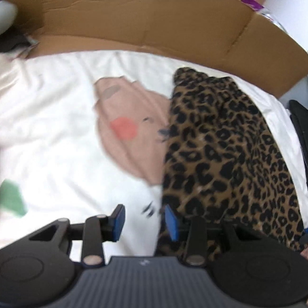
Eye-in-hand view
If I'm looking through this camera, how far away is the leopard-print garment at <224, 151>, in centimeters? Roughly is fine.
Approximately 23 centimeters.
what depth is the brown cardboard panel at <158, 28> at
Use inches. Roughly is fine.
Around 13 inches.
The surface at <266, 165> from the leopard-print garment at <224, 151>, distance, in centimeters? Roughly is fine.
Estimated: 11 centimeters.
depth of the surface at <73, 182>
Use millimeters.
Depth: 187 millimeters.
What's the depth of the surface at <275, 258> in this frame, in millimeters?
48 millimeters or so.
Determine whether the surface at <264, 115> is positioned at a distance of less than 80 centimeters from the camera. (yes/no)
Yes.
